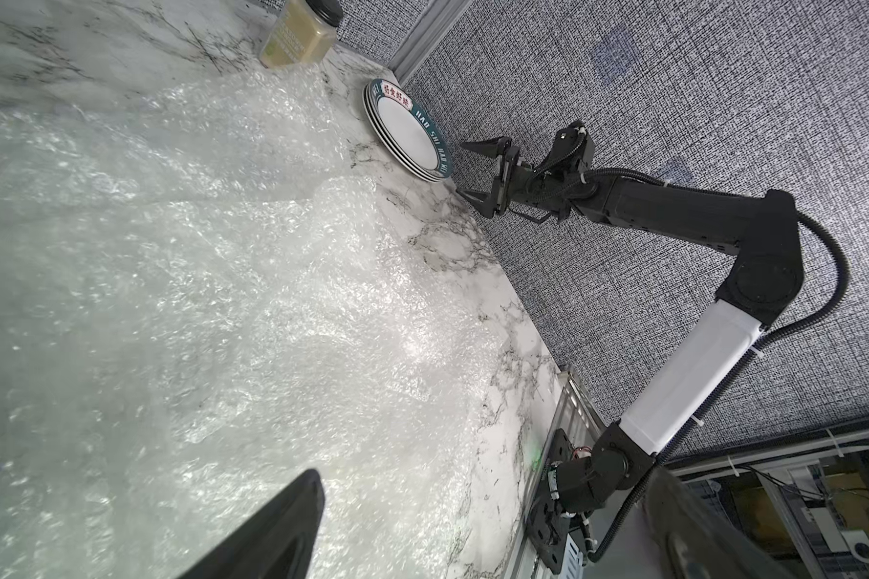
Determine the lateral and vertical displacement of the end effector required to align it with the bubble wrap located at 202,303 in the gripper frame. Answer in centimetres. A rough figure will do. The alignment correction needed for the bubble wrap located at 202,303 in the gripper's own frame is 20 centimetres to the left and 2 centimetres down.
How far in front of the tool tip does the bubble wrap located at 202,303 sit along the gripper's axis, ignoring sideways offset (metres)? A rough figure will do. Projected onto the approach axis, the distance from the fingertips to the bubble wrap located at 202,303 comes to 0.15 metres.
